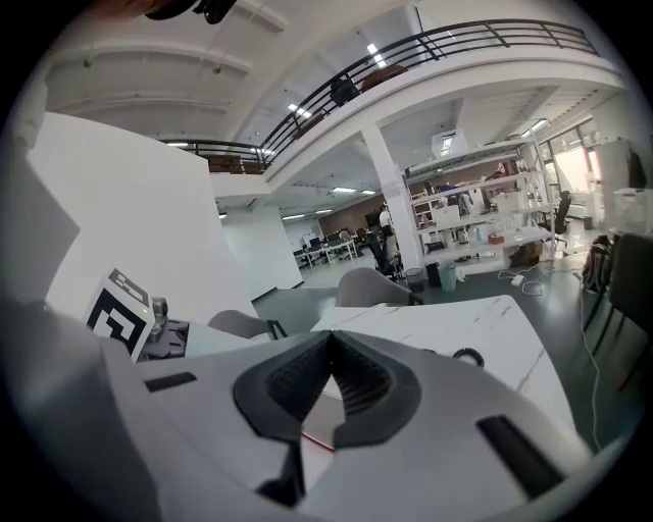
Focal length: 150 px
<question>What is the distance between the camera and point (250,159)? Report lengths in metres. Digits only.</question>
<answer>3.05</answer>
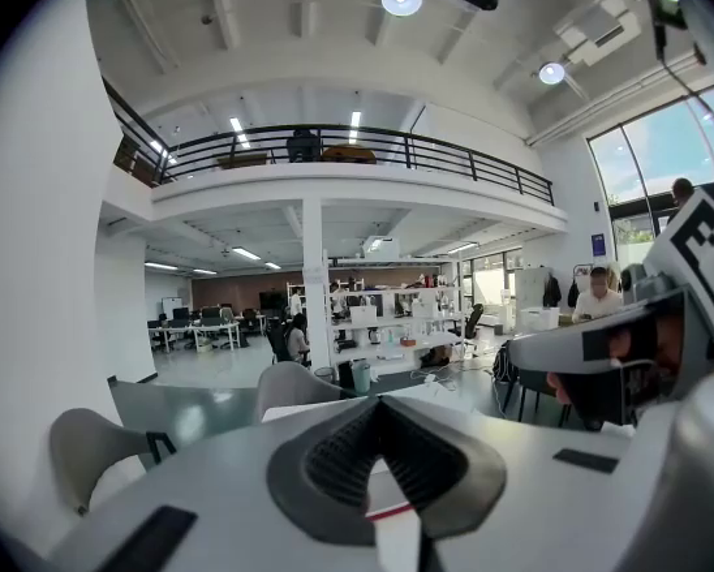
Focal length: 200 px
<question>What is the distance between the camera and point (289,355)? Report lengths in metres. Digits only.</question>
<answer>2.58</answer>
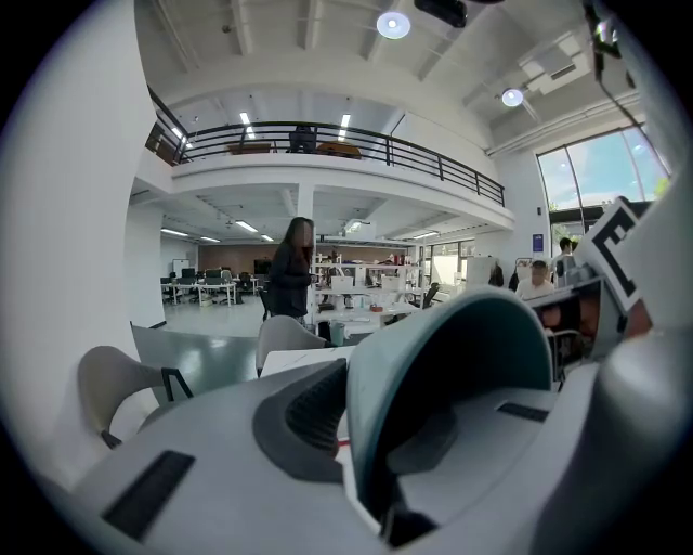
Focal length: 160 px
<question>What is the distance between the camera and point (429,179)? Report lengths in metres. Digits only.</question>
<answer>2.52</answer>
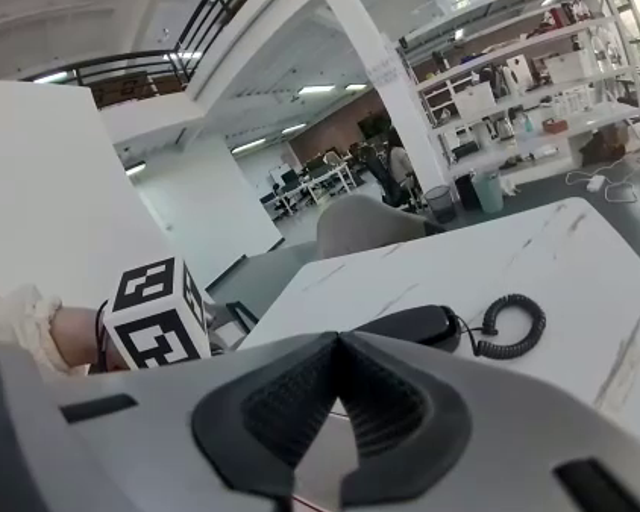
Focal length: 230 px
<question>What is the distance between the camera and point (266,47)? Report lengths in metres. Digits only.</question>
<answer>1.85</answer>
